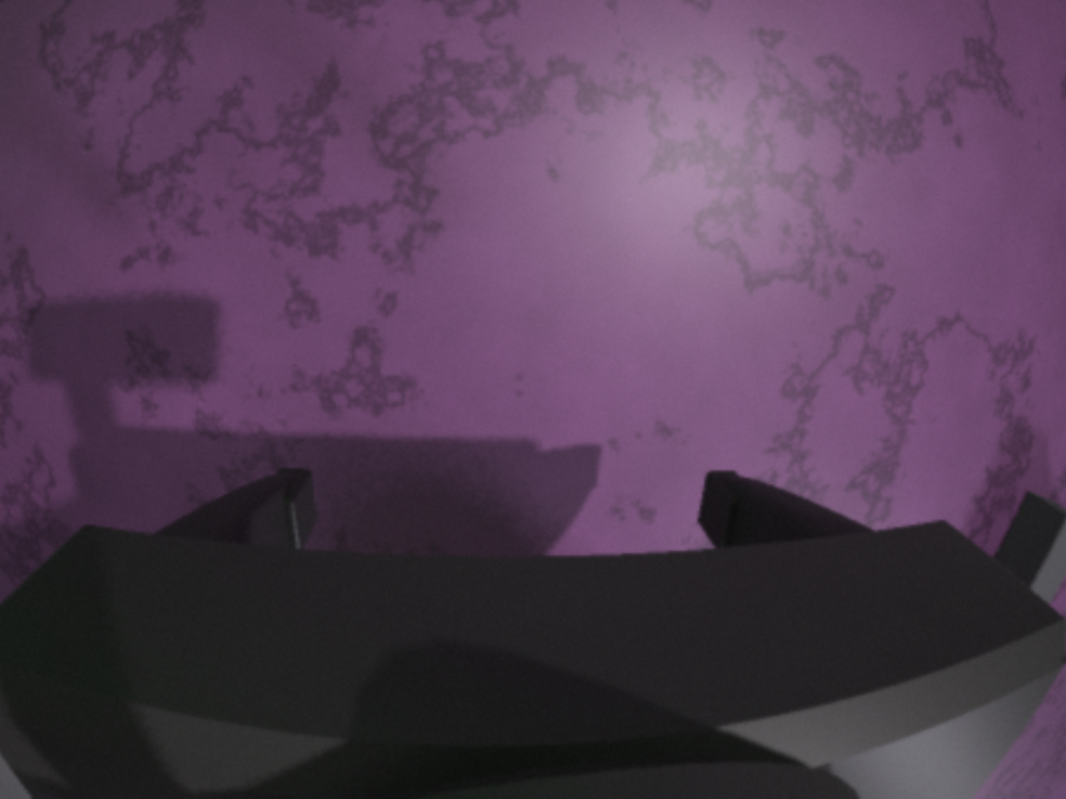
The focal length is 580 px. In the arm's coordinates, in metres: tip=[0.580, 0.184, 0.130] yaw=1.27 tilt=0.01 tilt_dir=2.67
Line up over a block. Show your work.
Block: pixel (1041, 544)
Spot straight below the gripper: (501, 424)
Offset right in the image ≈ 0.280 m
Offset up in the image ≈ -0.063 m
Image right, in the arm's axes = (cos(yaw), sin(yaw)) = (cos(1.27), sin(1.27)) = (0.296, 0.955)
Image up, in the arm's axes = (-sin(yaw), cos(yaw)) = (-0.955, 0.296)
Move = offset right * image right + offset up * image up = 0.280 * (0.296, 0.955) + (-0.063) * (-0.955, 0.296) = (0.143, 0.249) m
Target = tip + move = (0.580, 0.184) + (0.143, 0.249) = (0.723, 0.433) m
Length of the move = sqrt(0.143^2 + 0.249^2) = 0.287 m
Lined up before the move (within 0.02 m)? 0.287 >= 0.02, so no
